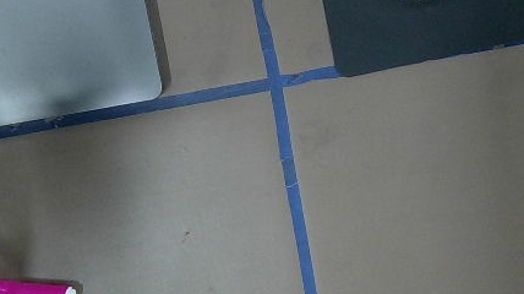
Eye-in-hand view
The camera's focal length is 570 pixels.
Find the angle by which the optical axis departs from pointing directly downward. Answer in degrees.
8°
